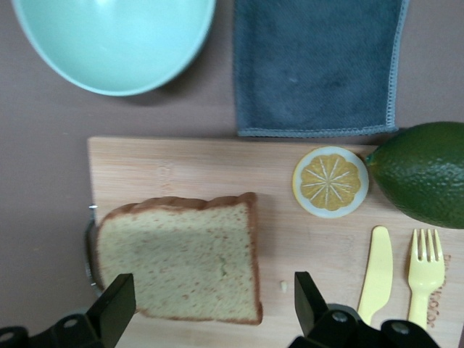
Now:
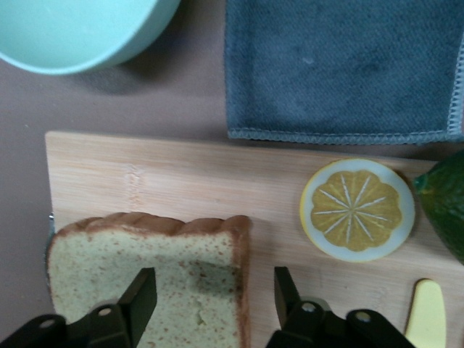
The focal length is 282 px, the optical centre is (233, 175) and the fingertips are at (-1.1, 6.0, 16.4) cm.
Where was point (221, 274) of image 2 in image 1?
[239, 235]
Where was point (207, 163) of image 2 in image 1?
[223, 155]
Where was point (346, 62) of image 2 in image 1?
[319, 81]
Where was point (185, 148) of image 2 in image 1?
[206, 145]
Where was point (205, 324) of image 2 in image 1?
[228, 275]
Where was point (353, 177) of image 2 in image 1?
[328, 159]
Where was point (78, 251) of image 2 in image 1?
[124, 229]
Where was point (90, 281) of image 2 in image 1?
[134, 253]
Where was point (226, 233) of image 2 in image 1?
[243, 204]
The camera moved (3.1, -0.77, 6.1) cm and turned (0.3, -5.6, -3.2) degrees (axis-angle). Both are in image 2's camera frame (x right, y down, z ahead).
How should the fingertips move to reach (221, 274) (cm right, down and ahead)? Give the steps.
In image 1: (239, 235)
Lens distortion: small
Corrected for the turn = (239, 235) rotated by (-0.3, 5.6, 3.2) degrees = (263, 238)
Disparity in x = 263 - 221 = 42 px
Pixels from centre = 263 - 233 = 30 px
Depth = (focal length × move right - pixels from centre × move ahead) / disparity = (282 × 3.1 - 30 × 6.1) / 42 = (874.2 - 183) / 42 = 691.2 / 42 = 16.5 cm
Right of the camera = (x - centre x) × depth / focal length = (221 - 233) × 16.5 / 282 = -0.7 cm
Down from the camera = (y - centre y) × depth / focal length = (274 - 175) × 16.5 / 282 = 5.8 cm
From the fingertips = (right, down, depth) - fingertips = (-0.7, 5.8, 16.5) - (-1.1, 6.0, 16.4) = (0.4, -0.2, 0.1) cm
Between the fingers? yes
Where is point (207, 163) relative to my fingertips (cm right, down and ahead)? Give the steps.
In image 1: (223, 155)
Lens distortion: small
Corrected for the turn = (223, 155) rotated by (-0.3, 5.6, 3.2) degrees = (252, 157)
Disparity in x = 252 - 207 = 45 px
Pixels from centre = 252 - 233 = 19 px
Depth = (focal length × move right - pixels from centre × move ahead) / disparity = (282 × 3.1 - 19 × 6.1) / 45 = (874.2 - 115.9) / 45 = 758.3 / 45 = 16.9 cm
Right of the camera = (x - centre x) × depth / focal length = (207 - 233) × 16.9 / 282 = -1.6 cm
Down from the camera = (y - centre y) × depth / focal length = (163 - 175) × 16.9 / 282 = -0.7 cm
From the fingertips = (right, down, depth) - fingertips = (-1.6, -0.7, 16.9) - (-1.1, 6.0, 16.4) = (-0.5, -6.7, 0.5) cm
Between the fingers? no
